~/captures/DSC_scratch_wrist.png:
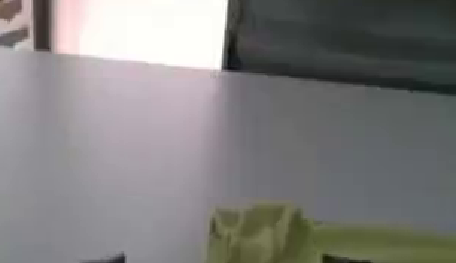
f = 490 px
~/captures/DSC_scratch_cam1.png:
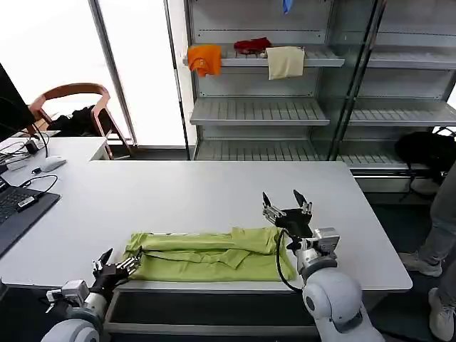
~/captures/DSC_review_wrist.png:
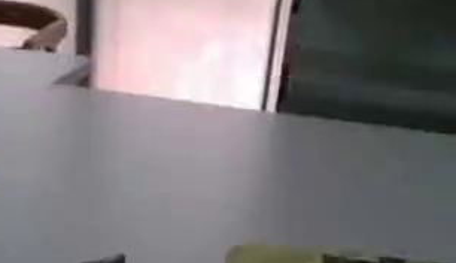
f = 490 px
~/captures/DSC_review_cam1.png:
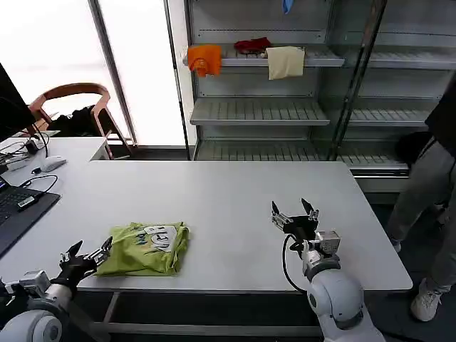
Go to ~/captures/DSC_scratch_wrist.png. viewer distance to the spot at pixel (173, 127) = 45.3 centimetres
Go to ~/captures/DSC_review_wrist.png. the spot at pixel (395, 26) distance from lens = 154.7 centimetres
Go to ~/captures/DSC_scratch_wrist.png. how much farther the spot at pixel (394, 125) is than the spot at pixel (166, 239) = 26.0 centimetres
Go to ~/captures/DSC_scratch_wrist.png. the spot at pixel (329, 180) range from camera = 38.2 centimetres
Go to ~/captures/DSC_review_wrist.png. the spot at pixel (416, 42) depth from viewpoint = 155.8 centimetres
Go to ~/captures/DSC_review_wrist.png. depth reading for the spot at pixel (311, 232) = 38.6 centimetres
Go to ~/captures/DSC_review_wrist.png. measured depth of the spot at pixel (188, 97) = 187.7 centimetres
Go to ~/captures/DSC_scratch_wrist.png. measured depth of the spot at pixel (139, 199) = 31.9 centimetres
